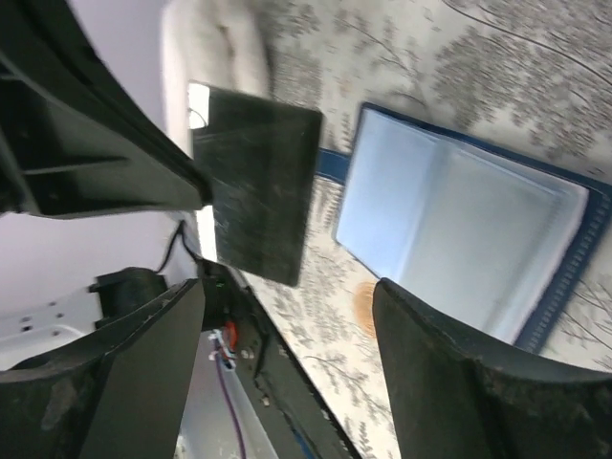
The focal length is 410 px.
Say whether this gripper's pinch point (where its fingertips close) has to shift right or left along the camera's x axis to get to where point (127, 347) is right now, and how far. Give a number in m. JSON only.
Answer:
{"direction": "left", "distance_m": 0.029}

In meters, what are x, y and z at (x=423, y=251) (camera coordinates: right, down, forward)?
(0.066, 0.013, 0.237)

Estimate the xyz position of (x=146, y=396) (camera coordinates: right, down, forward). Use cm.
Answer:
(-3.6, 3.8, 9.1)

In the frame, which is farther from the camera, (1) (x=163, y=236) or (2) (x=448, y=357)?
(1) (x=163, y=236)

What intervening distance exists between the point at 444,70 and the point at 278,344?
0.962 ft

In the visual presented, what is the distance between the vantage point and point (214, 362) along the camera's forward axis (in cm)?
56.5

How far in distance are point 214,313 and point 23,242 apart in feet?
1.229

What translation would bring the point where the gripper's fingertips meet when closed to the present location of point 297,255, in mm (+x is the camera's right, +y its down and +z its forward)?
(3, -9, 26)

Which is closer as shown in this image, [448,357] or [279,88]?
[448,357]

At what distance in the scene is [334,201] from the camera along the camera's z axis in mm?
318

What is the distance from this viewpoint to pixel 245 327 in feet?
1.537

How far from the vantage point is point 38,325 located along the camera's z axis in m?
0.384

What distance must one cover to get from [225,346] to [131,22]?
449mm

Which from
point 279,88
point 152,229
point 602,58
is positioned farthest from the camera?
point 152,229

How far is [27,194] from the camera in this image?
0.582 feet

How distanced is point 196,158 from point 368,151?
0.435 ft

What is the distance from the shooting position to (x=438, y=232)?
0.749 ft

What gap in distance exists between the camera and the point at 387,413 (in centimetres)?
28.9

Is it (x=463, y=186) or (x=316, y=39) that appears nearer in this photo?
(x=463, y=186)

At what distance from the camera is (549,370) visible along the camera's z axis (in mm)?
66

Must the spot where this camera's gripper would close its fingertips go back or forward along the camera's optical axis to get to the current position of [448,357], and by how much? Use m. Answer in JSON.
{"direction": "back", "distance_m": 0.069}

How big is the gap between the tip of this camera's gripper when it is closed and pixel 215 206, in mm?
51

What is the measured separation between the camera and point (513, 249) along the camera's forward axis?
197 mm

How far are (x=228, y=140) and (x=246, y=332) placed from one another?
0.347 m

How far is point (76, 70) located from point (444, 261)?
7.78 inches

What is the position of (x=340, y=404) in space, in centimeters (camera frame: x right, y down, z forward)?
(2.8, 14.2, 33.6)

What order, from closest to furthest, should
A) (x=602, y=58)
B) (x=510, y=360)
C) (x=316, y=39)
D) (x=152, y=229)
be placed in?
1. (x=510, y=360)
2. (x=602, y=58)
3. (x=316, y=39)
4. (x=152, y=229)
